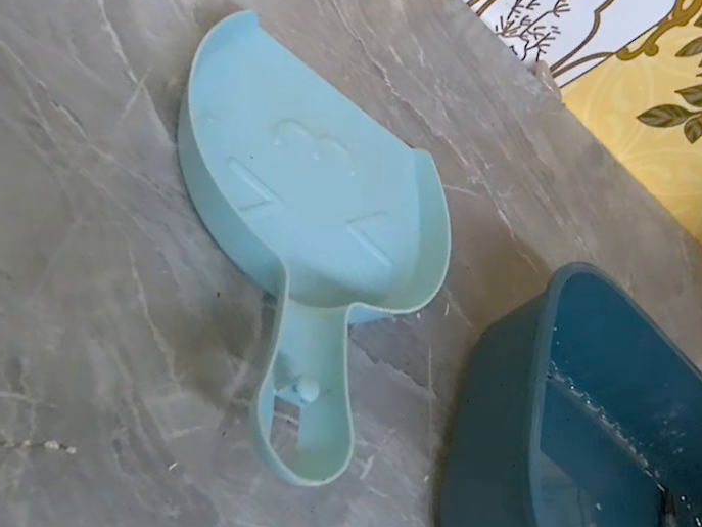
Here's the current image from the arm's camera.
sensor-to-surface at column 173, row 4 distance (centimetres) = 31.5
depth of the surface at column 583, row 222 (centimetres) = 50.0
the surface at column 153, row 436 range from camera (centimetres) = 23.9
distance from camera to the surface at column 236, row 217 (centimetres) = 26.8
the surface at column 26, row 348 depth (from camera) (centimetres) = 22.4
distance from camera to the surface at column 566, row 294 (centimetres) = 34.2
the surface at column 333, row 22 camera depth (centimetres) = 38.8
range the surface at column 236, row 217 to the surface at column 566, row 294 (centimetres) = 17.3
